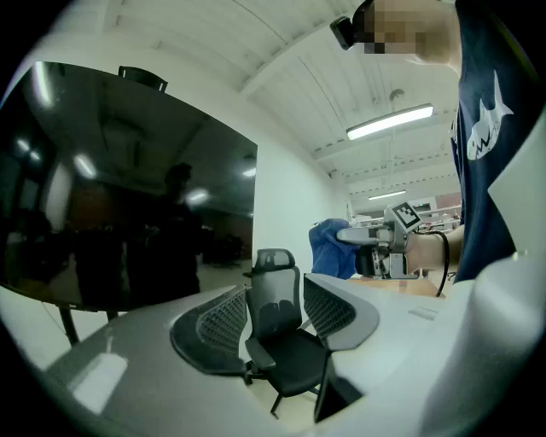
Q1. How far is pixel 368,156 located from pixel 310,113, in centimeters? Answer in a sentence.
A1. The direct distance between pixel 368,156 and pixel 310,113 works out to 164.8 cm.

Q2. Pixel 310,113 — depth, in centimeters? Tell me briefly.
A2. In camera coordinates, pixel 310,113 has a depth of 147.6 cm.

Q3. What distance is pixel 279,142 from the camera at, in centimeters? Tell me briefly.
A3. Looking through the camera, pixel 279,142 is about 150.7 cm away.

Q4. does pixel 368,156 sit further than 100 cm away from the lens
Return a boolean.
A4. True

